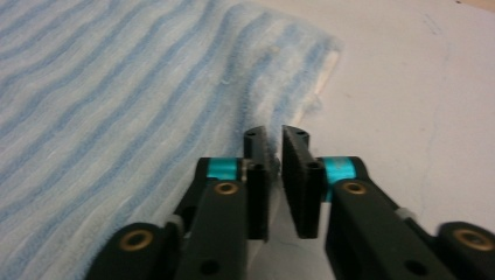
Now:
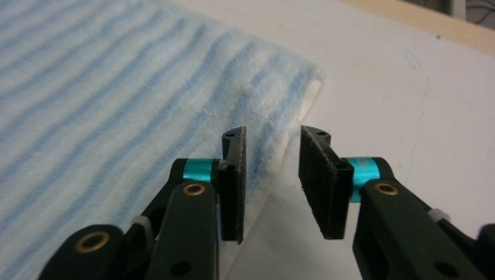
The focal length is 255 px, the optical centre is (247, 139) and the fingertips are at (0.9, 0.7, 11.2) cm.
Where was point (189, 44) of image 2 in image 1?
[201, 18]
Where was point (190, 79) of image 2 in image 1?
[206, 53]
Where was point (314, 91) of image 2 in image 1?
[332, 62]
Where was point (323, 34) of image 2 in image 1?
[340, 5]
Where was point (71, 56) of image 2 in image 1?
[82, 34]
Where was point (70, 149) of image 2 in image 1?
[93, 129]
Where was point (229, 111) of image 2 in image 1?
[246, 80]
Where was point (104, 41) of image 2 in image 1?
[113, 17]
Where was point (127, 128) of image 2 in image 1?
[149, 106]
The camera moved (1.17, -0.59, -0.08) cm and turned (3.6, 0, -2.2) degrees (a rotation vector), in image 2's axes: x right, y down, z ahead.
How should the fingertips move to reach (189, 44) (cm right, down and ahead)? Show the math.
Match in image 1: (201, 18)
Lens distortion: small
Corrected for the turn = (201, 18) rotated by (-3.6, 0, 2.2) degrees = (207, 35)
Parallax in x = 207 - 189 = 18 px
Pixels from centre = 207 - 247 = -40 px
Depth = (focal length * move right - pixels from centre * move ahead) / parallax = (255 * 1.17 - (-40) * (-0.08)) / 18 = (298.35 - 3.2) / 18 = 295.15 / 18 = 16.4 cm
Right of the camera = (x - centre x) * depth / focal length = (189 - 247) * 16.4 / 255 = -3.7 cm
Down from the camera = (y - centre y) * depth / focal length = (44 - 139) * 16.4 / 255 = -6.1 cm
Offset = (right, down, depth) - fingertips = (-3.7, -6.1, 16.4) - (0.9, 0.7, 11.2) = (-4.6, -6.8, 5.2) cm
If I closed now, would that point be between the fingertips? no
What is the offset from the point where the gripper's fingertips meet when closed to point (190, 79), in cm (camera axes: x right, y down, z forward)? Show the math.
Match in image 1: (206, 53)
Lens distortion: small
Corrected for the turn = (206, 53) rotated by (-3.6, 0, 2.2) degrees = (210, 69)
Parallax in x = 210 - 190 = 20 px
Pixels from centre = 210 - 247 = -37 px
Depth = (focal length * move right - pixels from centre * move ahead) / parallax = (255 * 1.17 - (-37) * (-0.08)) / 20 = (298.35 - 2.96) / 20 = 295.39 / 20 = 14.8 cm
Right of the camera = (x - centre x) * depth / focal length = (190 - 247) * 14.8 / 255 = -3.3 cm
Down from the camera = (y - centre y) * depth / focal length = (79 - 139) * 14.8 / 255 = -3.5 cm
Offset = (right, down, depth) - fingertips = (-3.3, -3.5, 14.8) - (0.9, 0.7, 11.2) = (-4.2, -4.2, 3.6) cm
If I closed now, would that point be between the fingertips? no
